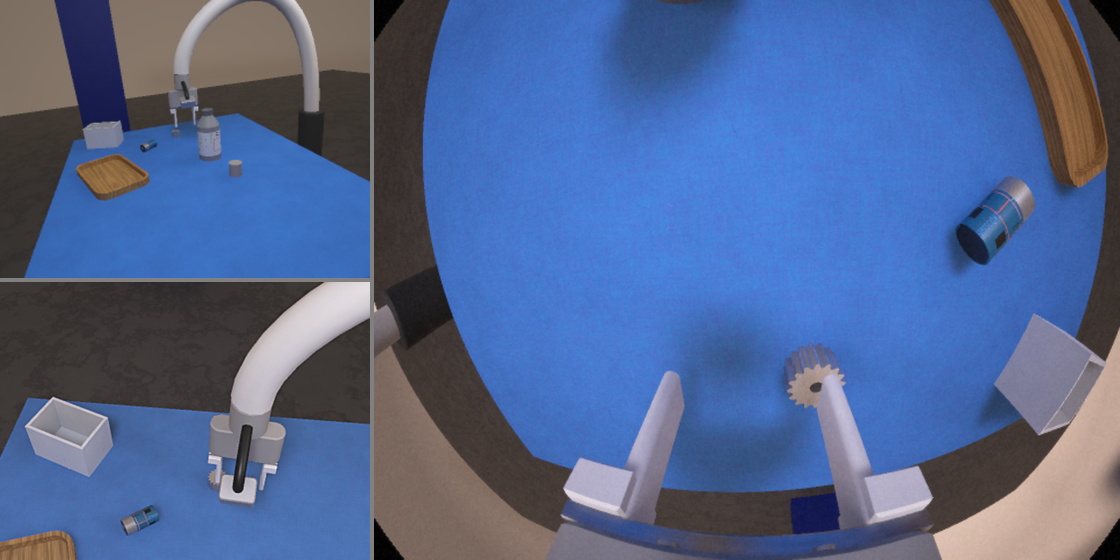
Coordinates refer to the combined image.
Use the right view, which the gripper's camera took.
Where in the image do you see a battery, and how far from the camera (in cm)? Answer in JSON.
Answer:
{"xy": [996, 219], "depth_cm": 9.3}

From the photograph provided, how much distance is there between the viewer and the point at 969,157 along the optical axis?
104 millimetres

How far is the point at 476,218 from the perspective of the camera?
117 mm

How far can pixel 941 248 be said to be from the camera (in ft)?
0.401

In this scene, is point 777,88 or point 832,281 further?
point 832,281

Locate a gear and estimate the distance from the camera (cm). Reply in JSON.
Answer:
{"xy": [810, 372], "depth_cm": 12.5}

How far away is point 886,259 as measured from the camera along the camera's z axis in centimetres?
12.5

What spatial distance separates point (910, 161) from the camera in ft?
0.354

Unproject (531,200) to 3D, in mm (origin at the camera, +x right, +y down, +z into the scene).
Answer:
(-120, -44, 115)

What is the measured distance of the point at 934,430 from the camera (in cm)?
17.5

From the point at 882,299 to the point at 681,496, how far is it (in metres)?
1.831

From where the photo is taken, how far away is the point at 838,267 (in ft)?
0.417

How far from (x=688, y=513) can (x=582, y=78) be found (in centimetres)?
220.2

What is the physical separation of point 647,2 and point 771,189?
0.121m

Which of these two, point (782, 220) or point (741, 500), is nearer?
point (782, 220)

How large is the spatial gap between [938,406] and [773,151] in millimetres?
215

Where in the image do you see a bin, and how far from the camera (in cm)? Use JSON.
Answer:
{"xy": [1033, 369], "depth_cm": 12.3}

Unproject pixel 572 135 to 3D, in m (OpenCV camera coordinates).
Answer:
(-0.087, -0.072, 0.105)

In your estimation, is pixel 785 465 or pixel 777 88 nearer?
pixel 777 88

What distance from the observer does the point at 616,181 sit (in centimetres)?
11.4
